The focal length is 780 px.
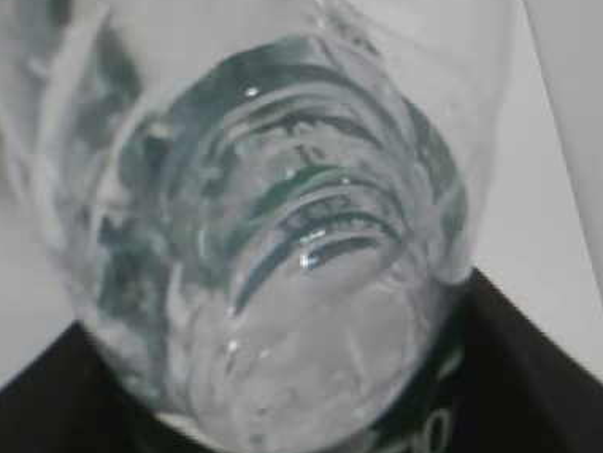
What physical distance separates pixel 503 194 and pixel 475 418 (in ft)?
1.091

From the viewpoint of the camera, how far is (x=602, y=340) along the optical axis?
43.3cm

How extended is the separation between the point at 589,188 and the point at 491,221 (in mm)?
81

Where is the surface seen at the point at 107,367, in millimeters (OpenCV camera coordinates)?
(-23, 16, 93)

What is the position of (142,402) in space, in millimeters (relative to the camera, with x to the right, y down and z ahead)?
(-21, 23, 106)

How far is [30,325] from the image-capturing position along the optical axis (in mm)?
209

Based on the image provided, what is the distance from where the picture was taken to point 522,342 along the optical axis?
0.095m

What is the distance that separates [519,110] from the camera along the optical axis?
469 millimetres

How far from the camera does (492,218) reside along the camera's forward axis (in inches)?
15.87

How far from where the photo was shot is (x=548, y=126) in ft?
1.537

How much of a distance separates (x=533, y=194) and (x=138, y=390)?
1.231 feet

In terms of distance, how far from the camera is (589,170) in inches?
17.51

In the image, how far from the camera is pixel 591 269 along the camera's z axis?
44.2cm

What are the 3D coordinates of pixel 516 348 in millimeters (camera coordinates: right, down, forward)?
(25, 14, 93)

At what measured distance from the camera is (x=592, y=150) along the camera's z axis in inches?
17.49
